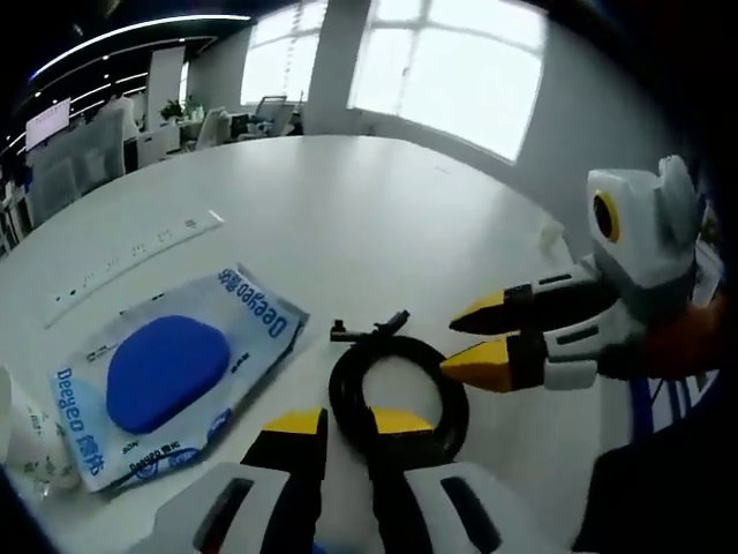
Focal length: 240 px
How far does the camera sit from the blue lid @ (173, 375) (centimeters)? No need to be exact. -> 12 cm
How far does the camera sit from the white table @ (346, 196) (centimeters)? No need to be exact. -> 38 cm
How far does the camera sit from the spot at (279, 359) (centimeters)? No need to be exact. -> 16 cm
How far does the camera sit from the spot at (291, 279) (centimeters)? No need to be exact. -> 23 cm
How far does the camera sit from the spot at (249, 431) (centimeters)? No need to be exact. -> 13 cm
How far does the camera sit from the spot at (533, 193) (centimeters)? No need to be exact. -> 146 cm
